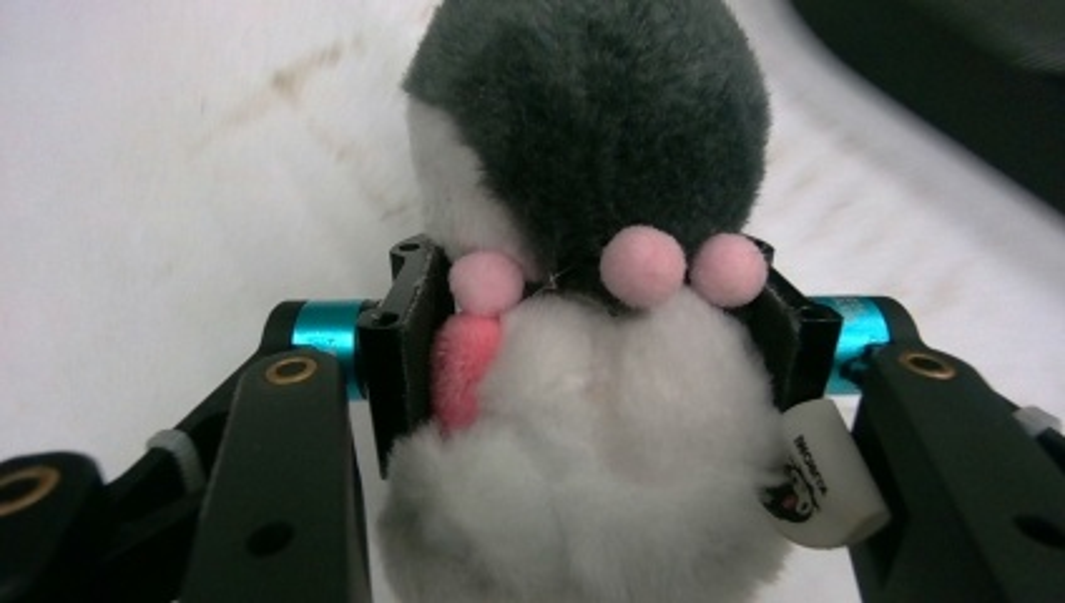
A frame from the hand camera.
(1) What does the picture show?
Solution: A two-jawed black gripper is holding a gray and white plush toy over a whitish surface.
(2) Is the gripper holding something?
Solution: Yes, it is.
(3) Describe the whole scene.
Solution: A black robotic gripper with teal metallic parts holds a fuzzy gray and white plush toy with pink pom-poms. A small white tag with a printed design hangs from the toy's side. Behind it is a whitish surface with brownish marks, and a dark shape sits in the upper right corner.
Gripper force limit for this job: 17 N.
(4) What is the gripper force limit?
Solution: 17 N
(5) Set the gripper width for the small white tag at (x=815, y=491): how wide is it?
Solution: 14 millimeters
